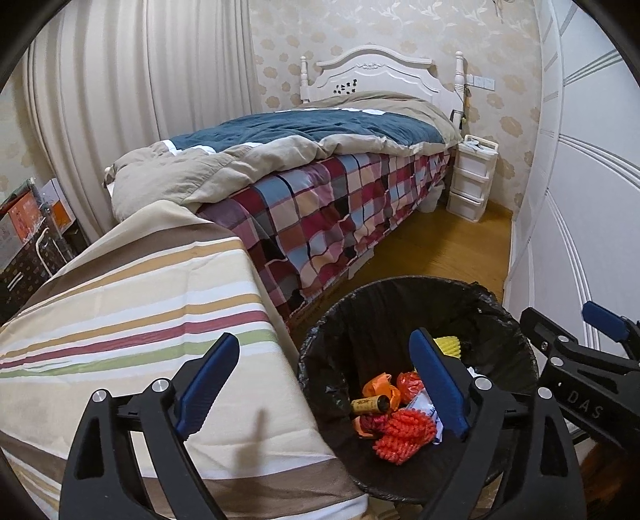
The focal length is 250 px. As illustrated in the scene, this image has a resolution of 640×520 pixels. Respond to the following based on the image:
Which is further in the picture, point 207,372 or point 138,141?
point 138,141

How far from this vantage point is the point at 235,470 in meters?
0.095

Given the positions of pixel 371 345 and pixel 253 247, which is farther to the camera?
pixel 253 247

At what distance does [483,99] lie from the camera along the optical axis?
1183 millimetres

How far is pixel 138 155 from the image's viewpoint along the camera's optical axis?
0.729 meters

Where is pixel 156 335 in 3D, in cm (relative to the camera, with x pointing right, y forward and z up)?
(-14.0, 16.9, -5.6)

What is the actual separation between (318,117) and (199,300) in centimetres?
124.9

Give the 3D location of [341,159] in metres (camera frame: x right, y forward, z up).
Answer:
(0.055, 0.614, 0.295)

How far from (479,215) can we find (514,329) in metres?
1.632

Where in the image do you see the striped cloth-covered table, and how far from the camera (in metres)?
(120, 288), 0.214 metres

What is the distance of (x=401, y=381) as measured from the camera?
29.7cm

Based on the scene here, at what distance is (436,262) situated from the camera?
3.936 ft

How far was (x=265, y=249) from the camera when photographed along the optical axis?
49.3 centimetres

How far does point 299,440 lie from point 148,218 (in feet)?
1.005

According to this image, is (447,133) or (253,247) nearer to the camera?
(253,247)

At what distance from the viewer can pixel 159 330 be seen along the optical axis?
173 mm

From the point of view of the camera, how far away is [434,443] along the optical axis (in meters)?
0.210

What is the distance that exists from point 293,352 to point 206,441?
0.150 m
